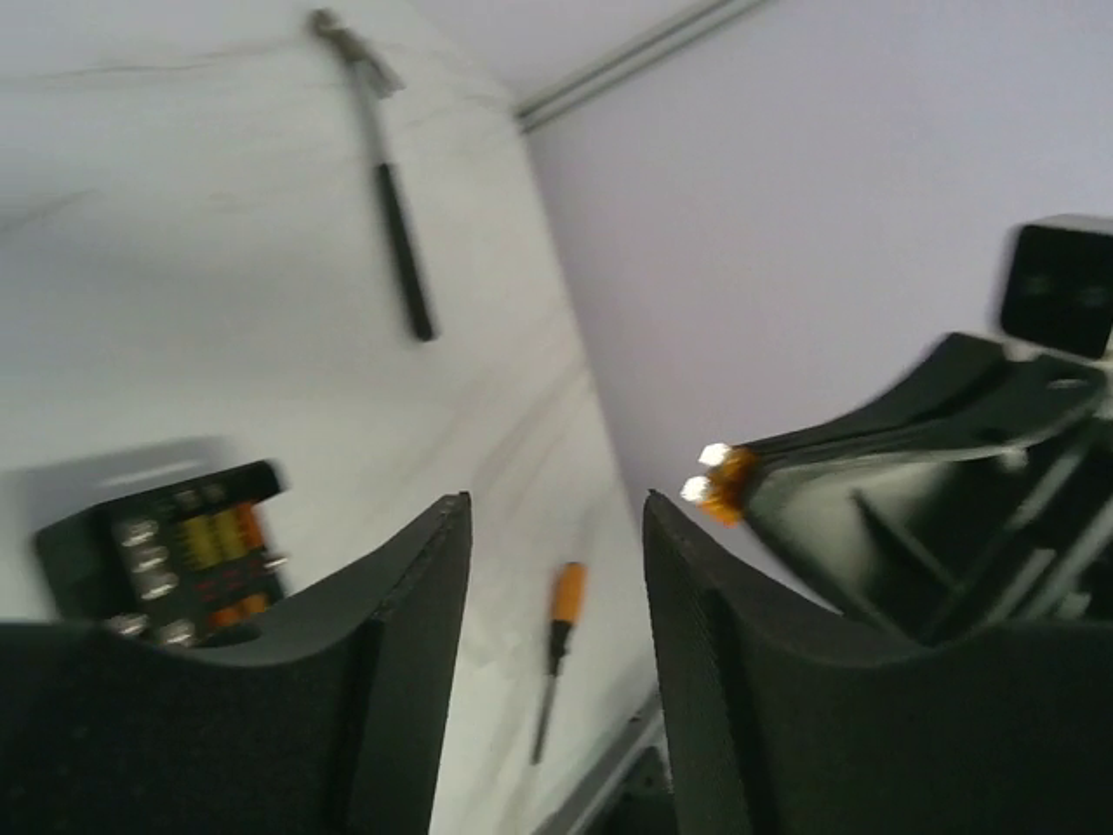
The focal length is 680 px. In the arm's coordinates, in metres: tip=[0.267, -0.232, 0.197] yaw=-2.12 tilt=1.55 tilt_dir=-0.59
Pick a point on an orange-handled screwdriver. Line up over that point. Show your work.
Orange-handled screwdriver: at (574, 574)
Where the gripper would land: (33, 643)
Offset right in the picture ≈ 0.349 m
Offset up in the picture ≈ 0.160 m
Picture right, in the arm's axes = (cos(yaw), sin(yaw)) = (cos(-2.12), sin(-2.12)) = (-0.522, -0.853)
Picture up, in the arm's axes = (-sin(yaw), cos(yaw)) = (0.853, -0.522)
Move = offset right * picture right + offset up * picture up = 0.349 * (-0.522, -0.853) + 0.160 * (0.853, -0.522) = (-0.046, -0.381) m
New position = tip + move = (0.267, -0.232) + (-0.046, -0.381) = (0.221, -0.613) m
Distance to move = sqrt((-0.046)^2 + (-0.381)^2) = 0.384 m
Lined up to begin with (within 0.02 m)? 0.384 >= 0.02, so no
